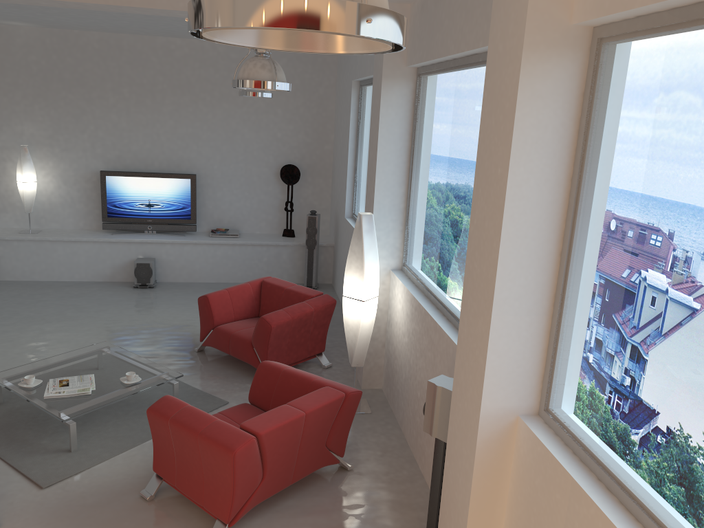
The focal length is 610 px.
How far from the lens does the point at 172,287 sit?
28.9 feet

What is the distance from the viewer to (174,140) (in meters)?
9.15

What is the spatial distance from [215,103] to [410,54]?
189 inches

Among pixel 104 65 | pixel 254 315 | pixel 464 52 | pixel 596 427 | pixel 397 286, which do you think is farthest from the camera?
pixel 104 65

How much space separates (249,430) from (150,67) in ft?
22.6

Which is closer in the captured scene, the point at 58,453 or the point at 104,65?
the point at 58,453

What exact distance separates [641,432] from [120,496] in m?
3.35

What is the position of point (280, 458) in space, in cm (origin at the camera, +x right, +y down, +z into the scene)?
(-45, 123, 383)

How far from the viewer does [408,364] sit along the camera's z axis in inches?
197

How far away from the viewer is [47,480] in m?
4.21

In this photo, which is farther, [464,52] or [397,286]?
[397,286]

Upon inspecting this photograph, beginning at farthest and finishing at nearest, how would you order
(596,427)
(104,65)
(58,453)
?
1. (104,65)
2. (58,453)
3. (596,427)

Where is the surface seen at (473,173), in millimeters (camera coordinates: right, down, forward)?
(793, -591, 3984)

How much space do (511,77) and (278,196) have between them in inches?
284

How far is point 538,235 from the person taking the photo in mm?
2768

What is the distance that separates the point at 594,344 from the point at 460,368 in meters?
0.81

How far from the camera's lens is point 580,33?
8.43 ft

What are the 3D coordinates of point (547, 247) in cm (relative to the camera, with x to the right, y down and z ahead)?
(90, -7, 279)

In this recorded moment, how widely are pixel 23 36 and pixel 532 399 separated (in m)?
8.65

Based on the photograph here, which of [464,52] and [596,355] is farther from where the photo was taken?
[464,52]

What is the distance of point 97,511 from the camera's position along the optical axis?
3.94 meters

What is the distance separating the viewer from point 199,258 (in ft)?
29.7

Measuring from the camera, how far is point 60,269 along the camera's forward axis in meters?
8.76
